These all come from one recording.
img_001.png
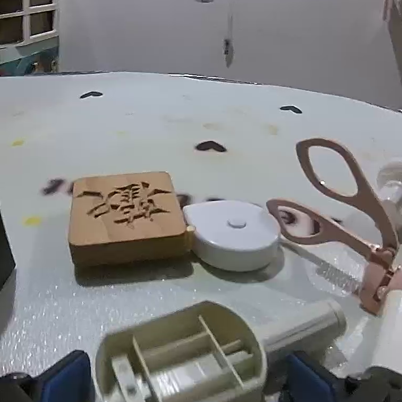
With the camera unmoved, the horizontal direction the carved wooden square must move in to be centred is right.
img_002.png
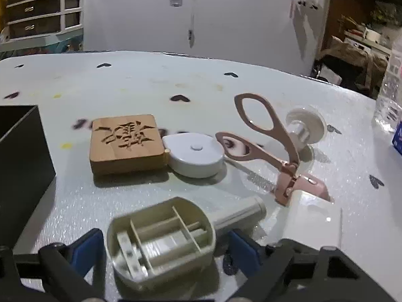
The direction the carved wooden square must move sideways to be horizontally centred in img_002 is right.
